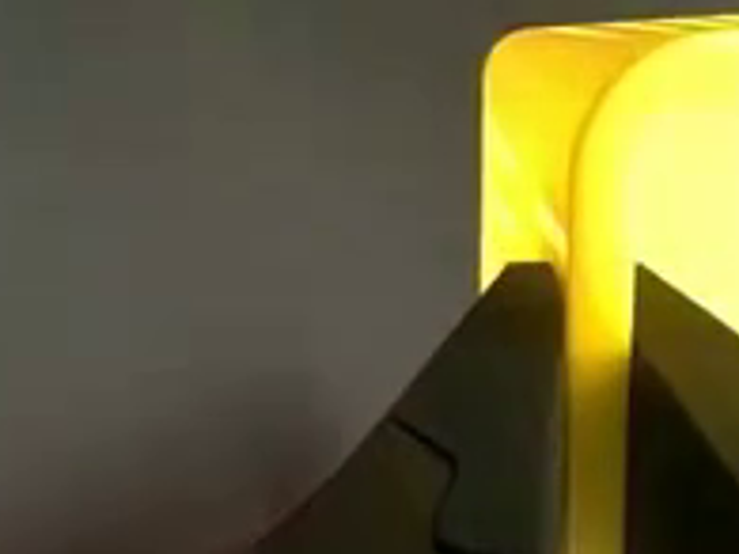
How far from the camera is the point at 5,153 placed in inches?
10.68

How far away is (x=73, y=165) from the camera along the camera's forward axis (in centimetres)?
27.4

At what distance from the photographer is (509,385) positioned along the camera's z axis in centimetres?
8.2

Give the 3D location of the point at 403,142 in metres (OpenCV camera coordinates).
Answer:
(0.008, -0.031, 0.280)

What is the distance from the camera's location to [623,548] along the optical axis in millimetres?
94

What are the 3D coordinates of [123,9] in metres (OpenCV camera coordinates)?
(-0.051, -0.057, 0.262)

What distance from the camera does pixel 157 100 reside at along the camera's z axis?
0.887ft

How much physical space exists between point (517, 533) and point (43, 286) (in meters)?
0.233

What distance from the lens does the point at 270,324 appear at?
11.57 inches

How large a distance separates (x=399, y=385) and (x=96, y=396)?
7.0 cm

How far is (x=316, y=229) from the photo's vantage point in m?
0.286

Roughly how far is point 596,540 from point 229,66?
0.193 m

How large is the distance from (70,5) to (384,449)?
0.208 m

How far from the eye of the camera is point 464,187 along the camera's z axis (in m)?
0.286

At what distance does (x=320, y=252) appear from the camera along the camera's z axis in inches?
11.34

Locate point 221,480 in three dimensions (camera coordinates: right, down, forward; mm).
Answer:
(-34, 47, 307)
